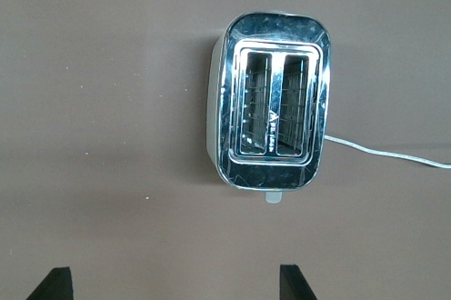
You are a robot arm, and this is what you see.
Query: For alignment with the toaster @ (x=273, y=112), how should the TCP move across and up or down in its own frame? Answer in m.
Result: right 0.115 meters / up 0.066 meters
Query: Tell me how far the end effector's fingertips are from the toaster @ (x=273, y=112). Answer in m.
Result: approx. 0.356 meters
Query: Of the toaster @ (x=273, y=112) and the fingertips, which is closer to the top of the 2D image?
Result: the toaster @ (x=273, y=112)
